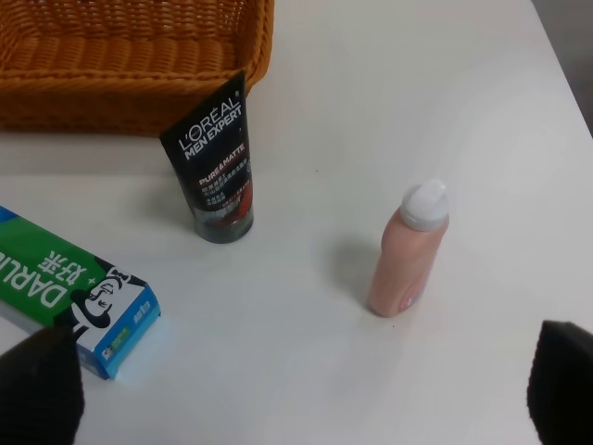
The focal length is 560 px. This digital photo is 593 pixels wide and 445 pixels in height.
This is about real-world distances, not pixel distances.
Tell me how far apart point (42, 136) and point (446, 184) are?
14.21 inches

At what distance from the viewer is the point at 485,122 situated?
0.52m

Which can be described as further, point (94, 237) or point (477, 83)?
point (477, 83)

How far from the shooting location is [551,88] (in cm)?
54.8

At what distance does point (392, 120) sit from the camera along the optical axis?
523 millimetres

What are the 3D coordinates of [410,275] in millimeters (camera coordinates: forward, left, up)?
(361, -74, -32)

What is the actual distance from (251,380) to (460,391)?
13.8 centimetres

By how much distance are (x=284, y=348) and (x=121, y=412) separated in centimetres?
11.3

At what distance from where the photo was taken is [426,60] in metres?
0.57

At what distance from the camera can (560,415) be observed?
0.375ft

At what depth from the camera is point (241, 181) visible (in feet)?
1.33

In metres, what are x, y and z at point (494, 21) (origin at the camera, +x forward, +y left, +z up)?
(0.612, -0.216, 0.222)

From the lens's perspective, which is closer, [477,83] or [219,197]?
[219,197]

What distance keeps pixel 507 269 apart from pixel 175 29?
386mm

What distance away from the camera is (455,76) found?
55.9 centimetres

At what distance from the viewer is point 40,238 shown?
0.39 metres

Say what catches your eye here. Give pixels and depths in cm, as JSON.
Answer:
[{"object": "toothpaste", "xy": [69, 298], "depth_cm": 36.4}, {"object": "dark tube", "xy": [214, 166], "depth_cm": 37.6}]

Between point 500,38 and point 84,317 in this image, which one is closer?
point 84,317
